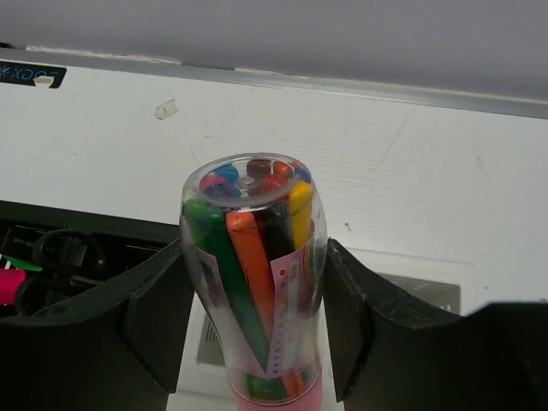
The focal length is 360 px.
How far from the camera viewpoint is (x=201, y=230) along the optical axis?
11.1cm

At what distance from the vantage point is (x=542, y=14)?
34.8 cm

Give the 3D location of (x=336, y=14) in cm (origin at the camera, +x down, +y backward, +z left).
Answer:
(-20.6, -38.6, -6.7)

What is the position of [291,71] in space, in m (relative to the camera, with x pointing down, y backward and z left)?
(-0.178, -0.479, -0.024)

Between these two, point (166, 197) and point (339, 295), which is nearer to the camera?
point (339, 295)

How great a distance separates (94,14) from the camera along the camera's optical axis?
440 mm

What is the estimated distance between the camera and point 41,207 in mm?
273

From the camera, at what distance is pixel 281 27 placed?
415 mm

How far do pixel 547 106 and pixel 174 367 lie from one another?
517 millimetres

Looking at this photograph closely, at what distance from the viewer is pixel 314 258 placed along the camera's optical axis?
4.90 inches

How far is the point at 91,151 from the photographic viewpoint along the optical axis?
1.439 ft

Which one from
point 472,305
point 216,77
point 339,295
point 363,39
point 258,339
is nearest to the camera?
point 339,295

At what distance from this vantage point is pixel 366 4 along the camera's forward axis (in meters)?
0.368

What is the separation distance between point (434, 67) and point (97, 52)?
1.482 ft

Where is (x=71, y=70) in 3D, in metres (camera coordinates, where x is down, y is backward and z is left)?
(-0.183, -0.484, 0.274)

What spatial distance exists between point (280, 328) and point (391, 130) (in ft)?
1.182

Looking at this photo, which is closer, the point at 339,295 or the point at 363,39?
the point at 339,295

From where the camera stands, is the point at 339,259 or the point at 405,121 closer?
the point at 339,259

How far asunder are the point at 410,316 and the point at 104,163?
0.435m

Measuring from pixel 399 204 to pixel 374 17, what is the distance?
0.202m

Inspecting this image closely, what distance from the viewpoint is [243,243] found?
10.8cm

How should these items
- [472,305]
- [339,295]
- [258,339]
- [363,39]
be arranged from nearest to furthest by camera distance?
[339,295] → [258,339] → [472,305] → [363,39]

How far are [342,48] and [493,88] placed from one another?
0.195 m
